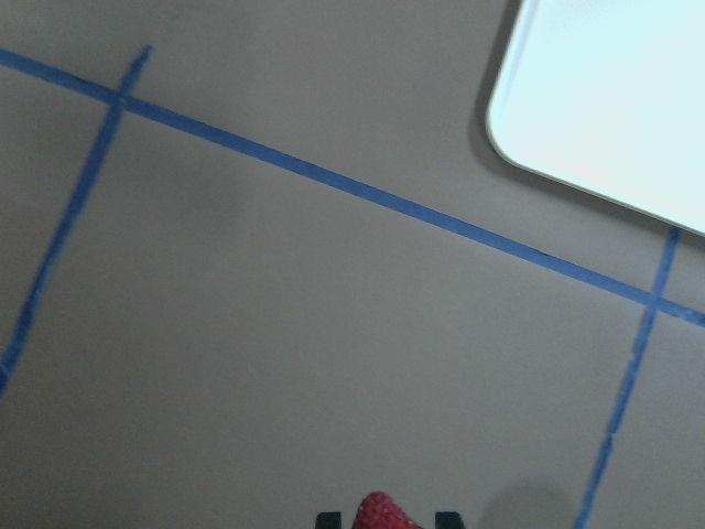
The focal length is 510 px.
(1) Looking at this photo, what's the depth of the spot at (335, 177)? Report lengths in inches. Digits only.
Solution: 13.6
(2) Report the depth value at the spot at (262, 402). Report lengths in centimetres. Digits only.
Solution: 33.5
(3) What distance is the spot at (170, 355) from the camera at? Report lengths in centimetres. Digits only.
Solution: 32.6
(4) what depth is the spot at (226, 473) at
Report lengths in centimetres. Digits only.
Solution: 33.0
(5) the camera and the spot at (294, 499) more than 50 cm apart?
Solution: No
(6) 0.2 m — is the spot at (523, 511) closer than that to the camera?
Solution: No
